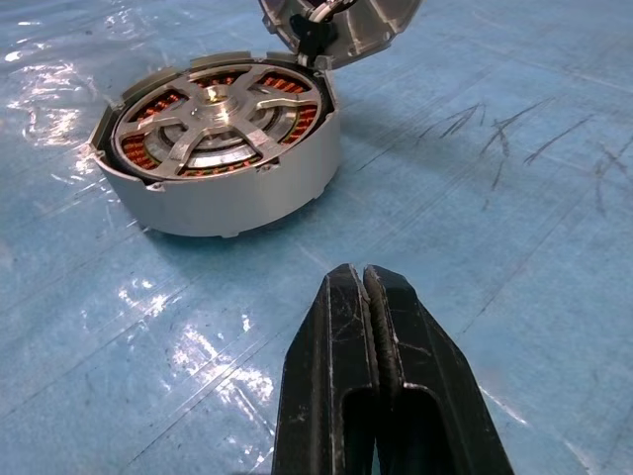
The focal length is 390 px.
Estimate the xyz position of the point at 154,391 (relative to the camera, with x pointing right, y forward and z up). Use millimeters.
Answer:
(-45, 113, -45)

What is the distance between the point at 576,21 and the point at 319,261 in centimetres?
25.8

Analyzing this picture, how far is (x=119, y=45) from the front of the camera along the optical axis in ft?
1.05

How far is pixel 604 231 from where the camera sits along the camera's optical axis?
0.14m

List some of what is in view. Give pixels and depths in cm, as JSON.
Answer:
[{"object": "spoked rotor", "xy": [215, 118], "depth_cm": 14.7}]

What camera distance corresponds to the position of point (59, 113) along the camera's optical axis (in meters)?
0.24

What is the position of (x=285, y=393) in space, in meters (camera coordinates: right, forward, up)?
(-0.004, 0.062, -0.025)

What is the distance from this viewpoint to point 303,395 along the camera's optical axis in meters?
0.06

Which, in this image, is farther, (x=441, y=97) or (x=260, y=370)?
(x=441, y=97)

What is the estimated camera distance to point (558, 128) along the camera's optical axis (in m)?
0.18

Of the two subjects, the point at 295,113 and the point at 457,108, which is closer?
the point at 295,113

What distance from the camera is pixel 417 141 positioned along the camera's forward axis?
178 millimetres

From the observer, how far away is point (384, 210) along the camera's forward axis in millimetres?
152

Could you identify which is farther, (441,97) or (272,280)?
(441,97)

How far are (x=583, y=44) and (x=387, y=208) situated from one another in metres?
0.19

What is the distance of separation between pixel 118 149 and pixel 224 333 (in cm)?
7.8

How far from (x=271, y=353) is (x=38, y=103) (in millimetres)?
254

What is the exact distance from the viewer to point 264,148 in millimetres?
132
